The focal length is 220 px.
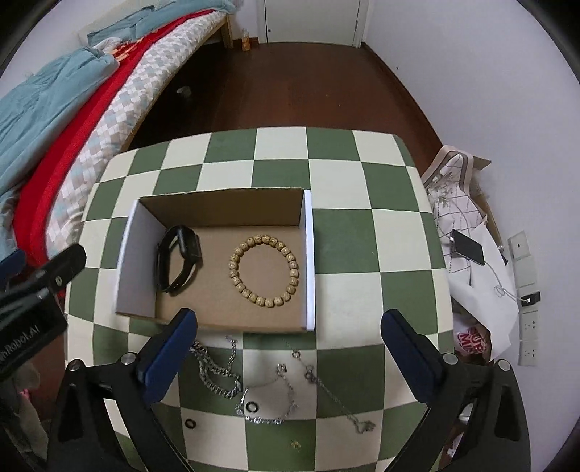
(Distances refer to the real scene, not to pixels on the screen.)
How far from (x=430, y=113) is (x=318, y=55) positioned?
3.455ft

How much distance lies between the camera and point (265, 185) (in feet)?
0.917

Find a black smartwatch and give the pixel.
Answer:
[178,259]

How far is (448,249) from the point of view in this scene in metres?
0.529

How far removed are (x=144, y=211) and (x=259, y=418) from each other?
0.254 meters

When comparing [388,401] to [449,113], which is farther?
[449,113]

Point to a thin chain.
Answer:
(335, 399)

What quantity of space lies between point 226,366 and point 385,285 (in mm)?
197

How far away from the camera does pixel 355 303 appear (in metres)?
0.229

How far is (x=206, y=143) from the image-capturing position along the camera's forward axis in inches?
12.21

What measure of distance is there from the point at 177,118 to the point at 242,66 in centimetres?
68.0

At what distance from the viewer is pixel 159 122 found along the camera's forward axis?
97.1 centimetres

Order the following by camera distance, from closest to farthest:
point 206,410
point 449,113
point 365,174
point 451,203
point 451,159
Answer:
point 206,410 → point 365,174 → point 451,159 → point 451,203 → point 449,113

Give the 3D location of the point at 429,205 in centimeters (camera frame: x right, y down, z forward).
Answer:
(20.3, -6.0, 27.3)

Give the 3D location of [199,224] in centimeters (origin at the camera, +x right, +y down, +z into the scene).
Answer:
(-10.6, -2.6, 25.0)

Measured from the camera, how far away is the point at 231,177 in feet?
0.936

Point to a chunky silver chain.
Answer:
(218,370)

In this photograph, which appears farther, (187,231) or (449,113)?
(449,113)

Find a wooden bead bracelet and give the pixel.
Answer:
[264, 271]

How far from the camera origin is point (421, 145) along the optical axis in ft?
3.029

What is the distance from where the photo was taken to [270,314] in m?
0.224

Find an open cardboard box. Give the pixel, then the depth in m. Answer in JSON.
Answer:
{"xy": [308, 261], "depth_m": 0.171}

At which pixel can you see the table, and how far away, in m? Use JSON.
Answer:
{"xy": [334, 232], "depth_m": 0.257}
